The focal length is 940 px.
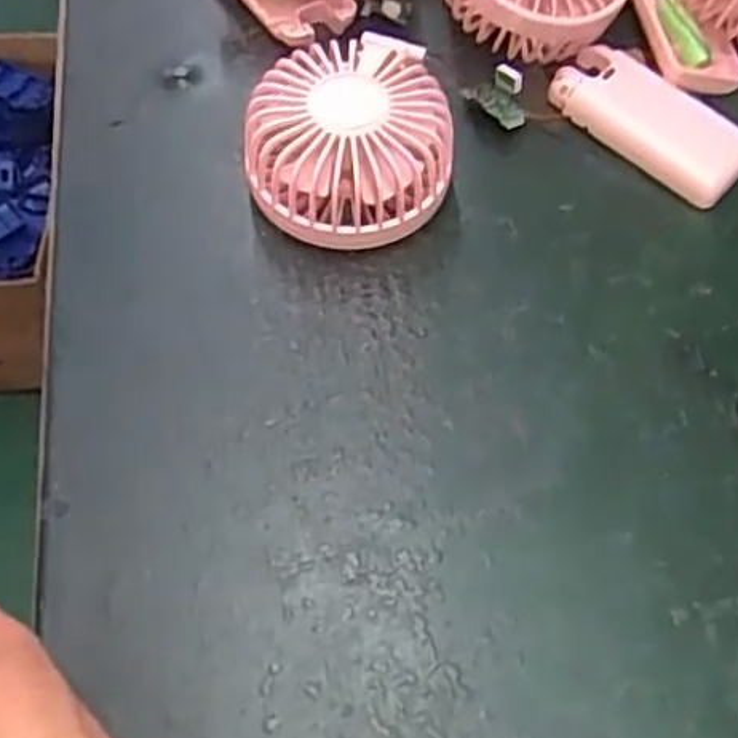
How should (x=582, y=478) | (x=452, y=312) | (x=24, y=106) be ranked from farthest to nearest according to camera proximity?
1. (x=24, y=106)
2. (x=452, y=312)
3. (x=582, y=478)

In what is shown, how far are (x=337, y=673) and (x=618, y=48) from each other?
31.2cm

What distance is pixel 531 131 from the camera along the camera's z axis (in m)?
0.437

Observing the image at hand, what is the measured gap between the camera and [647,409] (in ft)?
1.205

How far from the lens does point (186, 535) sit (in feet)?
1.124

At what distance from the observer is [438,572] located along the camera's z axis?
0.336m

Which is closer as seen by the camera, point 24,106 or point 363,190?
point 363,190

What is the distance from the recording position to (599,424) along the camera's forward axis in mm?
363

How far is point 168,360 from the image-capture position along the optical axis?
1.225 ft

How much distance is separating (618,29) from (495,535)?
252 mm

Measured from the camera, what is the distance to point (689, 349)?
38.0 centimetres

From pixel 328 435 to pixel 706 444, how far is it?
147 millimetres

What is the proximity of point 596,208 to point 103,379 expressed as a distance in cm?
22.3

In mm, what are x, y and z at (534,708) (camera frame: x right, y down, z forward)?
(55, 113, 315)

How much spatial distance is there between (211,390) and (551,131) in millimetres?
202

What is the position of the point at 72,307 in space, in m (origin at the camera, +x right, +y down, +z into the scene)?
(-0.118, -0.025, 0.378)

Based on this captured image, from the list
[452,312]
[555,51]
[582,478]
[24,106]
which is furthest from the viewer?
[24,106]

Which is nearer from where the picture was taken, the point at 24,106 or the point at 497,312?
the point at 497,312

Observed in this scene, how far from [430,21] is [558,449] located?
0.244 m

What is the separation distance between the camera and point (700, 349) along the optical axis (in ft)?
1.248

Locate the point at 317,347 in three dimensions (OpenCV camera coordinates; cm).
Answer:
(-2.1, -0.9, 37.6)

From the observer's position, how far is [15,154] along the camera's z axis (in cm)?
105.5

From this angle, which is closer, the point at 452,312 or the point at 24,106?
the point at 452,312
